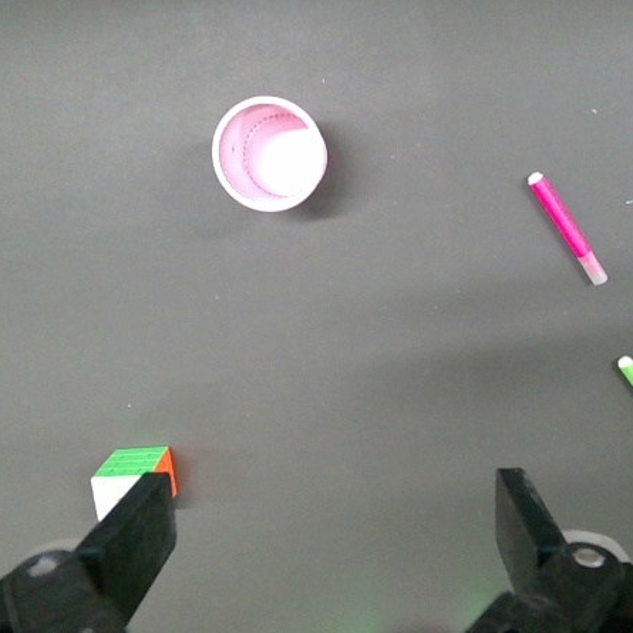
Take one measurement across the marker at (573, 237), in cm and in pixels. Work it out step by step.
True size ≈ 13.5 cm
Edge pixels: (532, 174), (603, 282)
Size in the image = √((603 - 532)² + (282 - 174)²) = 129 px
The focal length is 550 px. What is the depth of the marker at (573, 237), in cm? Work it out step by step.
Distance from the camera = focal length · true size / size in the image = 550 · 13.5 / 129 = 57.6 cm
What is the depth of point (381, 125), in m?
0.529
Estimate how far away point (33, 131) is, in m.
0.525
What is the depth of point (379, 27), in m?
0.509
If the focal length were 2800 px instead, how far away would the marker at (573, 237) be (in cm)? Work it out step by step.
Distance from the camera = focal length · true size / size in the image = 2800 · 13.5 / 129 = 293.0 cm
